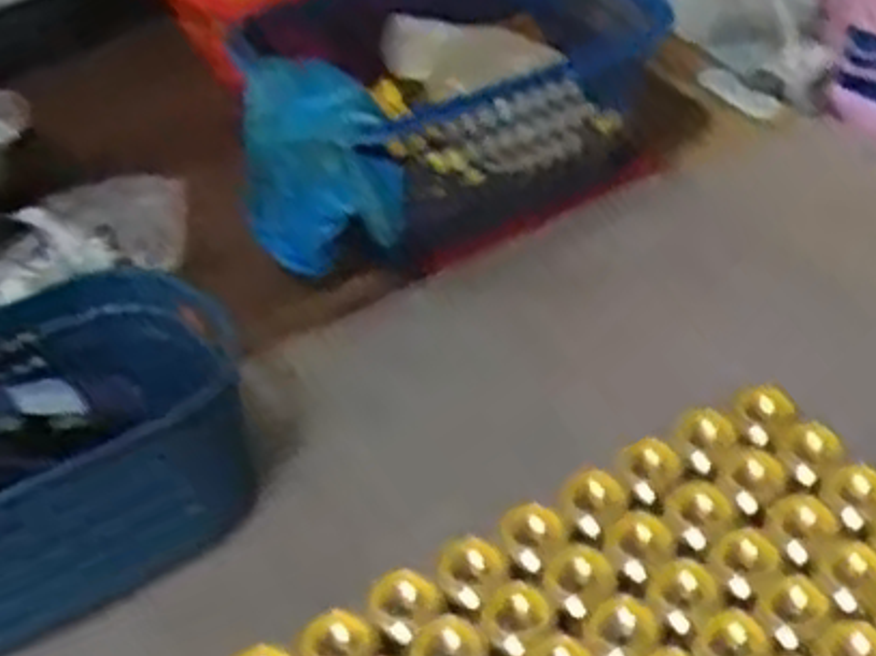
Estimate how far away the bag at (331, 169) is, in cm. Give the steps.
Edges: (320, 60), (320, 279)
Physical span ~ 13.2 cm
Span in the image = 279 - 60 = 219 px
Focal length ~ 1280 px
Depth = focal length * physical span / span in the image = 1280 * 13.2 / 219 = 77.2 cm
